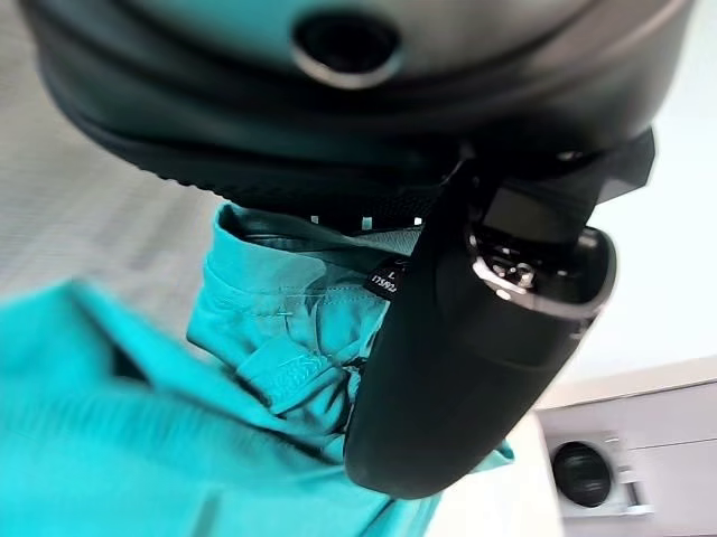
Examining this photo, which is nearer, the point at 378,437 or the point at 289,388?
the point at 378,437

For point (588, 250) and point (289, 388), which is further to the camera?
point (289, 388)

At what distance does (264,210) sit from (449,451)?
7.6 centimetres

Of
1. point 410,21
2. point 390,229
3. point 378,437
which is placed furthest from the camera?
point 390,229

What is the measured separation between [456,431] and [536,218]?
0.04 m

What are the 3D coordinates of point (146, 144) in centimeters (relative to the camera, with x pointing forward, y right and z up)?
(5.5, -3.7, 2.2)

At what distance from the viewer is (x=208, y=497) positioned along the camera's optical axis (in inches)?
4.81

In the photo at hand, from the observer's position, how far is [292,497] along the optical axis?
122 mm

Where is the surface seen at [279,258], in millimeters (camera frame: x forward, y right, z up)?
(105, -30, 7)

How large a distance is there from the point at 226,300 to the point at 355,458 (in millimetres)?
61

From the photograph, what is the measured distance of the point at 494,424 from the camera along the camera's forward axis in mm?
62

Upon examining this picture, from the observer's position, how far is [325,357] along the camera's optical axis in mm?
112

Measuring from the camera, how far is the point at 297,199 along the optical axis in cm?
7.7

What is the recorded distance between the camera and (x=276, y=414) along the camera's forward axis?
0.330ft

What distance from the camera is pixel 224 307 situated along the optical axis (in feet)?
0.35

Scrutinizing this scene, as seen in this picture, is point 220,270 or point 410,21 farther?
point 220,270

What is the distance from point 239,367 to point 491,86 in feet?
0.33

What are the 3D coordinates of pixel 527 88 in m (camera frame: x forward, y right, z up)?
(0.048, 0.021, 0.027)

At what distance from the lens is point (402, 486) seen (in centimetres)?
7.7

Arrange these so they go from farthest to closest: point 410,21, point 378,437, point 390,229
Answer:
point 390,229, point 378,437, point 410,21

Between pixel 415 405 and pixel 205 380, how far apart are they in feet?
0.26

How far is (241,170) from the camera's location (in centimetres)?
6.2
